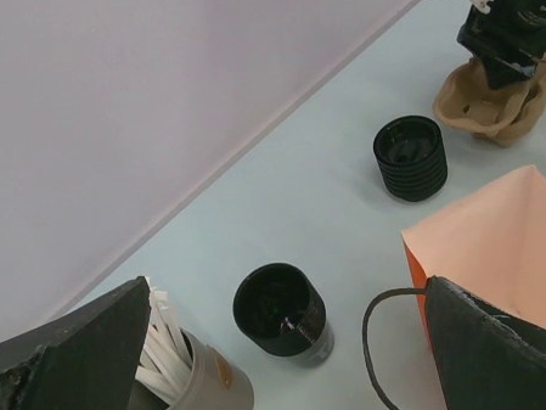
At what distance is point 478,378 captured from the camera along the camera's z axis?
0.339 feet

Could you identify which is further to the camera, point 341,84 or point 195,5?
point 341,84

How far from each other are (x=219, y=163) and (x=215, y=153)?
0.064ft

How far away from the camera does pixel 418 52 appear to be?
842 mm

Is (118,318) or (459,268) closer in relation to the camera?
(118,318)

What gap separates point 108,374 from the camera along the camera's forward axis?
115 millimetres

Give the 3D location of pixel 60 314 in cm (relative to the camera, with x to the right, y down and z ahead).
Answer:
(-36.0, 18.6, 80.4)

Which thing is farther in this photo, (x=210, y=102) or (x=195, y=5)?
(x=210, y=102)

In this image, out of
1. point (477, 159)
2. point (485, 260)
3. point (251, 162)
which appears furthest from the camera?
point (251, 162)

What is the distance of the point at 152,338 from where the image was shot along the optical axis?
497mm

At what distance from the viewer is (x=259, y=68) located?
81.2 cm

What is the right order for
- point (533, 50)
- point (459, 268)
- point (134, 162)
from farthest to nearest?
point (134, 162) → point (533, 50) → point (459, 268)

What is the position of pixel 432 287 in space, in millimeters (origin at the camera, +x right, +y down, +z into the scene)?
(48, 25, 139)

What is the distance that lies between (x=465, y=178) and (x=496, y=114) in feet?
0.310

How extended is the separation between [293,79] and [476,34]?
38.8cm

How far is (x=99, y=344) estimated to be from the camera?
4.33 inches

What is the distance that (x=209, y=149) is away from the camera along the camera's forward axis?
83.3cm

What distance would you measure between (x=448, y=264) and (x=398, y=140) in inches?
13.24

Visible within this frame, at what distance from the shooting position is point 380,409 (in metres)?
0.528

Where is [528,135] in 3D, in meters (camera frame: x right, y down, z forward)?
(0.363, -0.099, 0.665)

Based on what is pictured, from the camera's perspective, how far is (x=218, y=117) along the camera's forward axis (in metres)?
0.812

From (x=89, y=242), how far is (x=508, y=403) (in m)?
0.777

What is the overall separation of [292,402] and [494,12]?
0.502 meters
